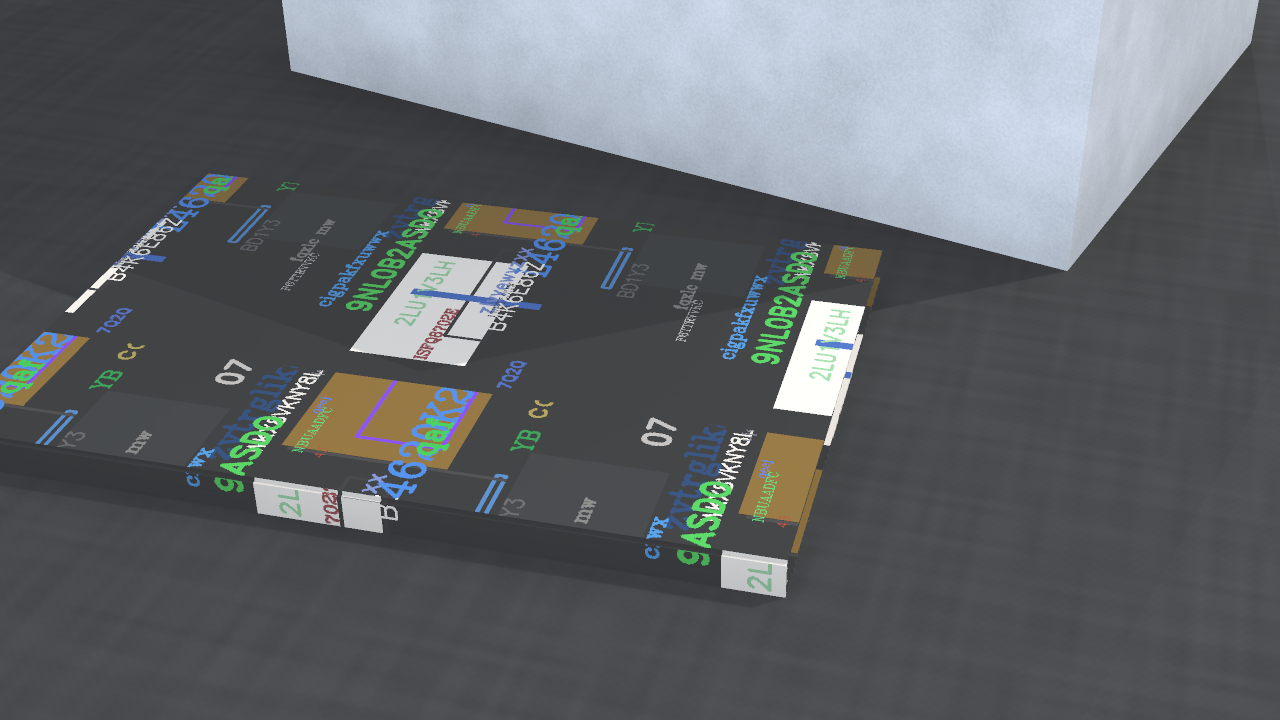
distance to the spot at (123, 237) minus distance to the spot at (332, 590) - 14 centimeters.
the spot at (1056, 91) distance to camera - 50 centimeters.
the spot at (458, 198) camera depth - 57 centimeters.
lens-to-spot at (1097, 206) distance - 53 centimeters.
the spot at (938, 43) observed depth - 51 centimeters.
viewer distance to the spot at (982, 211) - 53 centimeters.
